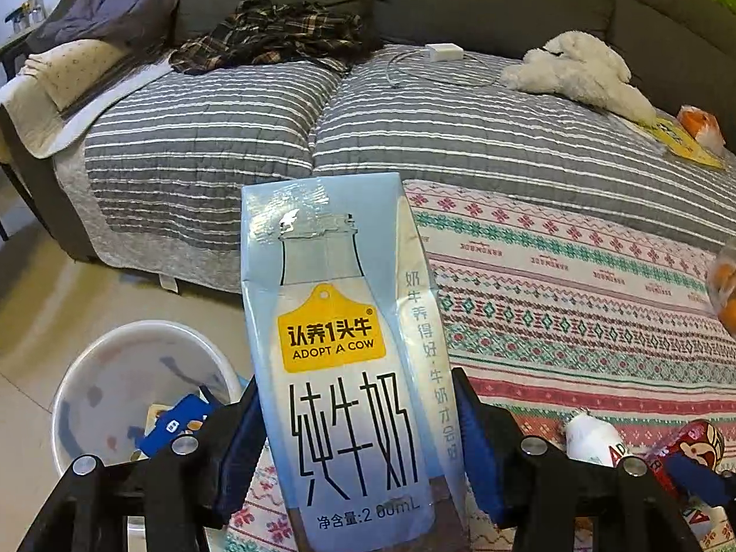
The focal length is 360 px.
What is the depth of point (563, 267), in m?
0.309
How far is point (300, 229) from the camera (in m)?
0.103
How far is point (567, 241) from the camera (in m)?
0.326
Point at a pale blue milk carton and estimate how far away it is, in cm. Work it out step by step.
Location: (350, 373)
Endpoints: (259, 394), (448, 358)
Span in the image = √((448 - 259)² + (394 - 358)²) = 192 px
Real span ≈ 5.4 cm
Depth = focal length · real span / span in the image = 360 · 5.4 / 192 = 10.1 cm
